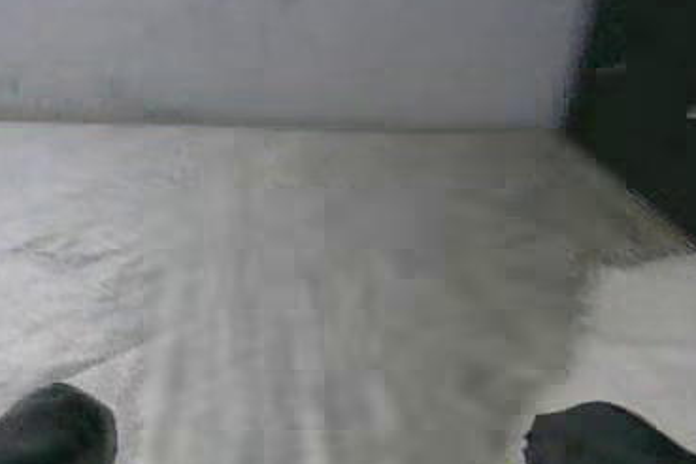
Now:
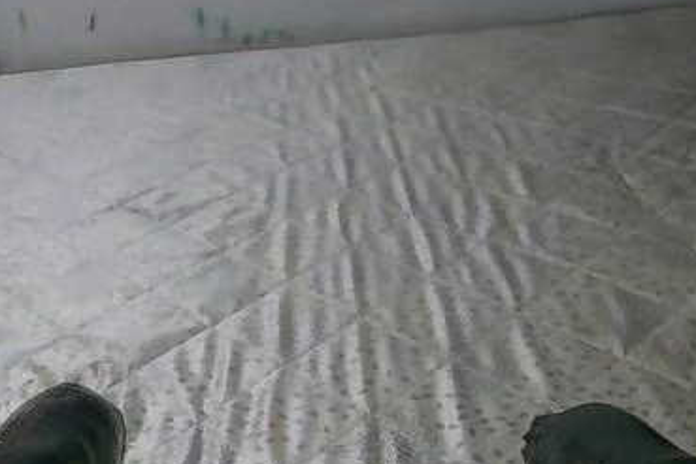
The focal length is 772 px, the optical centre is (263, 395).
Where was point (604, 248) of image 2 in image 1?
[450, 318]
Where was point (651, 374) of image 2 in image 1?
[479, 421]
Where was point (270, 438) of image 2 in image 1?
[157, 457]
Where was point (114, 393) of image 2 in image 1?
hidden
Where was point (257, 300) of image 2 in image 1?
[150, 341]
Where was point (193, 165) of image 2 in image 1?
[97, 219]
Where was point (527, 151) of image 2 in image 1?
[393, 235]
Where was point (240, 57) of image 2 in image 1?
[146, 129]
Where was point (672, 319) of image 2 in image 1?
[499, 379]
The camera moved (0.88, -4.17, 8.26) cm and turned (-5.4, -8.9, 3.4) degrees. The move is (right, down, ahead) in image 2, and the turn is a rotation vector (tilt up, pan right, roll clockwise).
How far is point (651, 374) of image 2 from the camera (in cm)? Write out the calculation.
Match in image 1: (479, 421)
Lens distortion: small
With the camera's turn undone = (479, 421) rotated by (5.4, 8.9, -3.4) degrees = (615, 330)
Parallax in y = 330 − 374 = -44 px
Pixels from centre = 330 − 395 = -65 px
Depth = (focal length × move down − pixels from centre × move ahead) ÷ parallax = (772 × (-4.17) − (-65) × 8.26) ÷ (-44) = (-3219.24 − (-536.9)) ÷ (-44) = -2682.34 ÷ (-44) = 61.0 cm
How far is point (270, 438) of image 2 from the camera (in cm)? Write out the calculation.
Match in image 1: (157, 457)
Lens distortion: small
With the camera's turn undone = (157, 457) rotated by (5.4, 8.9, -3.4) degrees = (279, 386)
Parallax in y = 386 − 438 = -52 px
Pixels from centre = 386 − 395 = -9 px
Depth = (focal length × move down − pixels from centre × move ahead) ÷ parallax = (772 × (-4.17) − (-9) × 8.26) ÷ (-52) = (-3219.24 − (-74.34)) ÷ (-52) = -3144.9 ÷ (-52) = 60.5 cm
